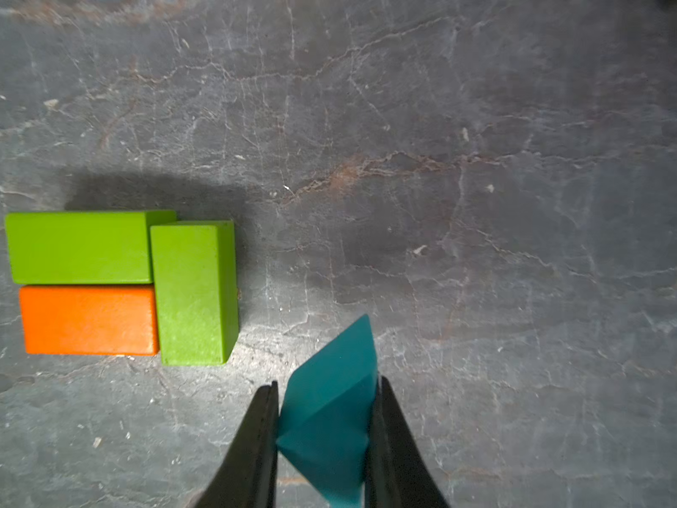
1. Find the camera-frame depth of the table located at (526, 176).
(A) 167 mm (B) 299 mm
A
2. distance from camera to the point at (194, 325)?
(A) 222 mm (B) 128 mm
B
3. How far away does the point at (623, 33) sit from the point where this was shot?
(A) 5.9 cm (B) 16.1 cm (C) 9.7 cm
B
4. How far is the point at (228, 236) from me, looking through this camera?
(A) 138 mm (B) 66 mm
A
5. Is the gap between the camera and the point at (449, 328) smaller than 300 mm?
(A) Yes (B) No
A
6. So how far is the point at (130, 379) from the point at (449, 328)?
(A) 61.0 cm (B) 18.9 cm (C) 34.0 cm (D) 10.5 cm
B
